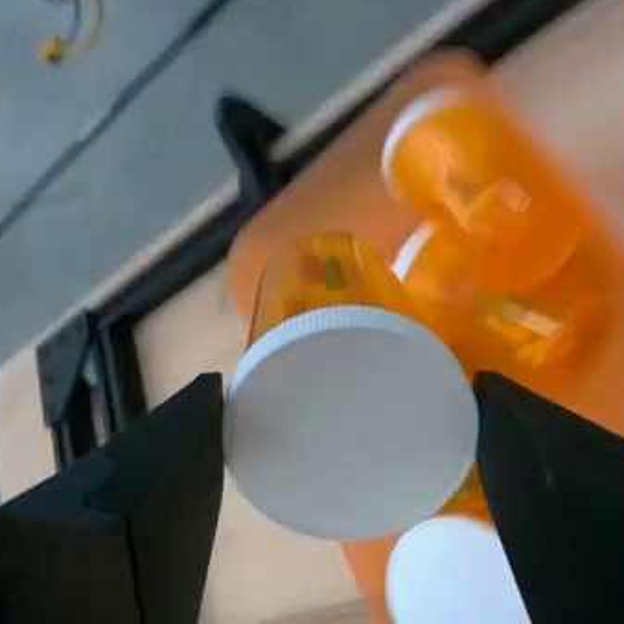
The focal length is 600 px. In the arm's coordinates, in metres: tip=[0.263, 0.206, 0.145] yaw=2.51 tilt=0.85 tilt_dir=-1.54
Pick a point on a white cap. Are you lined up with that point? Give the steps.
White cap: pixel (352, 402)
Where the gripper would land if lowered straight down: (355, 402)
Offset right in the image ≈ 0.003 m
Offset up in the image ≈ 0.000 m
Image right, in the arm's axes = (cos(yaw), sin(yaw)) = (cos(2.51), sin(2.51)) = (-0.807, 0.590)
Image up, in the arm's axes = (-sin(yaw), cos(yaw)) = (-0.590, -0.807)
Move = offset right · image right + offset up · image up = 0.003 · (-0.807, 0.590) + 0.000 · (-0.590, -0.807) = (-0.002, 0.002) m
Goal = tip + move = (0.263, 0.206) + (-0.002, 0.002) = (0.261, 0.208) m
Length of the move = √((-0.002)² + 0.002²) = 0.003 m
Lined up (within 0.02 m)? 0.003 < 0.02, so yes
